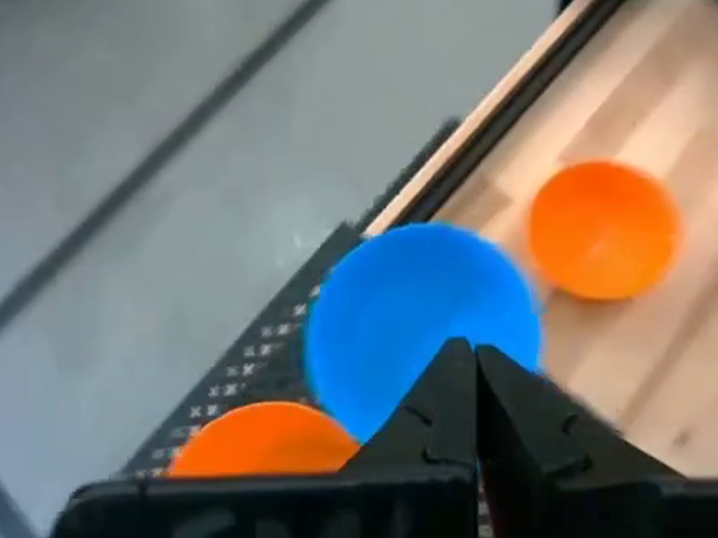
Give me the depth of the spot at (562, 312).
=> 0.434 metres
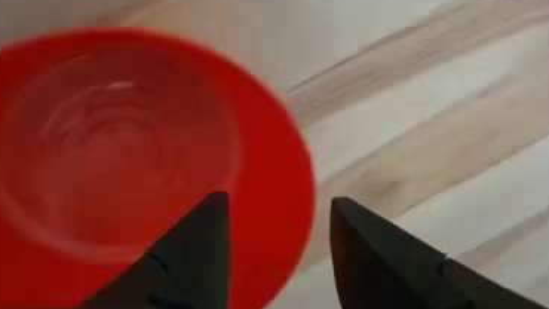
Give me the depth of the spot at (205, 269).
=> 0.071 metres
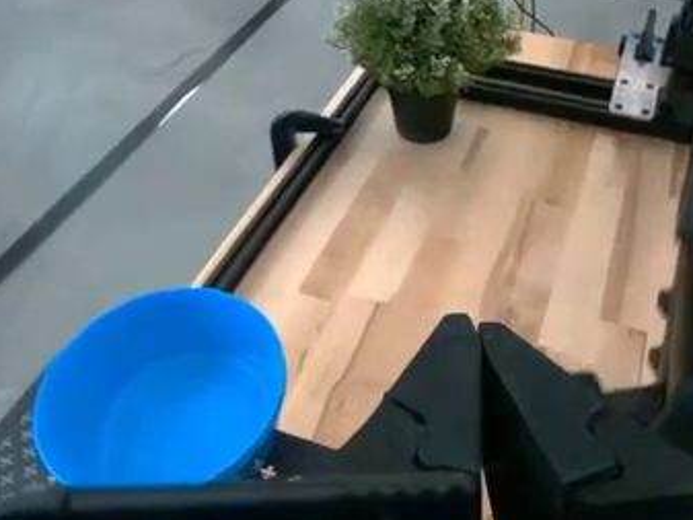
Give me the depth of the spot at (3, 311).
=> 1.775 metres
